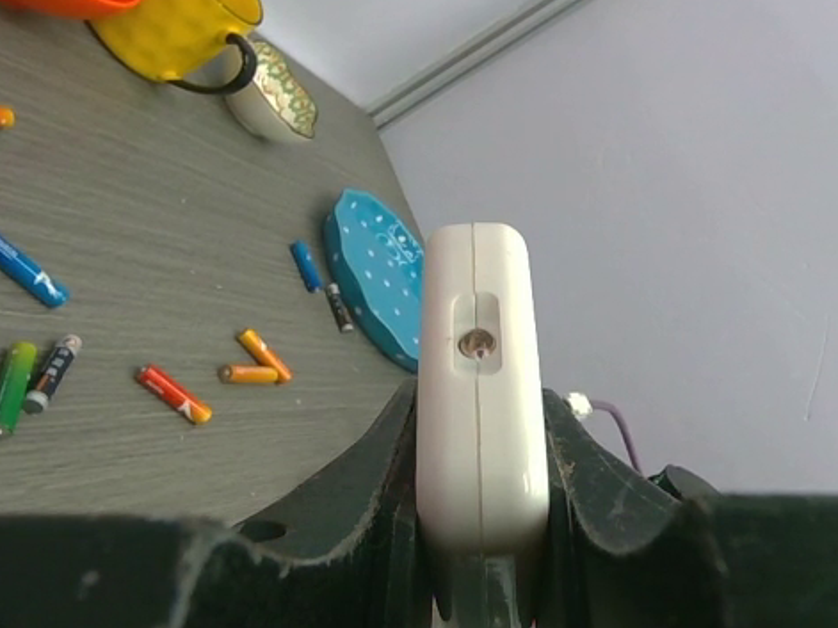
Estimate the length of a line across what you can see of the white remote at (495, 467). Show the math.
Actual span ~ 1.7 cm
Edge pixels: (417, 467), (547, 467)
Apparent span = 547 - 417 = 130 px
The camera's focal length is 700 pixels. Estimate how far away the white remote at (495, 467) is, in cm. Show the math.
Distance = focal length * actual span / apparent span = 700 * 1.7 / 130 = 9.2 cm
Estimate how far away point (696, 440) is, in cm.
77.0
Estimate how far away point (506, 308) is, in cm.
10.5
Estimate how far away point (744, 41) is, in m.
0.812
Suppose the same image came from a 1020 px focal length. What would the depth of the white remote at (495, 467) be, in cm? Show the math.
Distance = focal length * actual span / apparent span = 1020 * 1.7 / 130 = 13.3 cm
